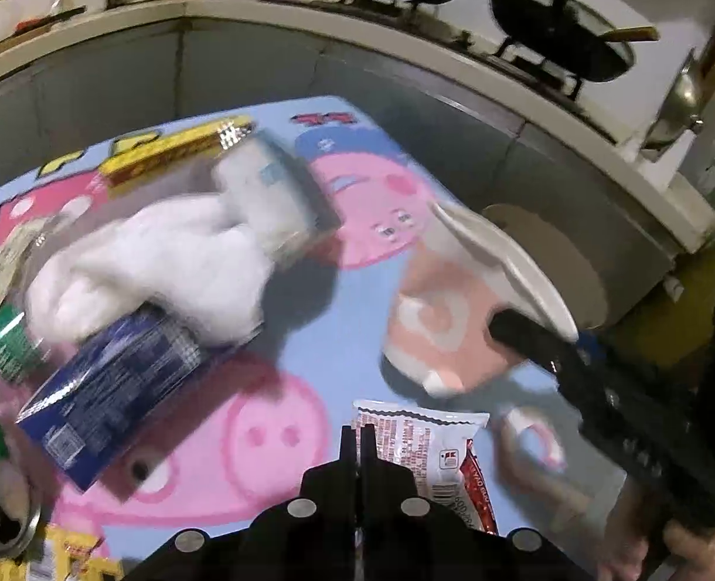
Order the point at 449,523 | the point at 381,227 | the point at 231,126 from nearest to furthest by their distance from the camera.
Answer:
1. the point at 449,523
2. the point at 231,126
3. the point at 381,227

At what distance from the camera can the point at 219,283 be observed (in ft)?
0.47

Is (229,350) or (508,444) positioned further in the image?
(508,444)

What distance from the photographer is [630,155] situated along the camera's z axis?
0.51m

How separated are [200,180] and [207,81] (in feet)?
2.23

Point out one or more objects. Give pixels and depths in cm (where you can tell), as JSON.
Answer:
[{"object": "cartoon tablecloth", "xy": [301, 351], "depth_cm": 21.4}, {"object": "yellow wrapper", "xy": [31, 580]}, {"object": "clear bag", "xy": [266, 192]}, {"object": "dark blue pack", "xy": [121, 392], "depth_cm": 12.1}]

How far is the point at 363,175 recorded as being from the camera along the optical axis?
1.145 feet

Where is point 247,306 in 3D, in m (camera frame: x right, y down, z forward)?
(-0.045, 0.006, 0.142)

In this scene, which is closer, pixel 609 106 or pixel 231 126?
pixel 231 126

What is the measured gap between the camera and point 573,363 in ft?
0.41

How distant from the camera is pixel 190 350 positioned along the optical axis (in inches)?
5.72

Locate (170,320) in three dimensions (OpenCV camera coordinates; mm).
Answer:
(-81, 11, 141)

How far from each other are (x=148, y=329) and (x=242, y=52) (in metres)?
0.72

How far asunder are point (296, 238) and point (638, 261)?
62.1 centimetres

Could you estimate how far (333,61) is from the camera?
1.836 ft

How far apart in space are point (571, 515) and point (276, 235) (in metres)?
0.28

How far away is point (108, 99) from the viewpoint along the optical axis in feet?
1.81

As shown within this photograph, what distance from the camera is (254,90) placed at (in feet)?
2.15
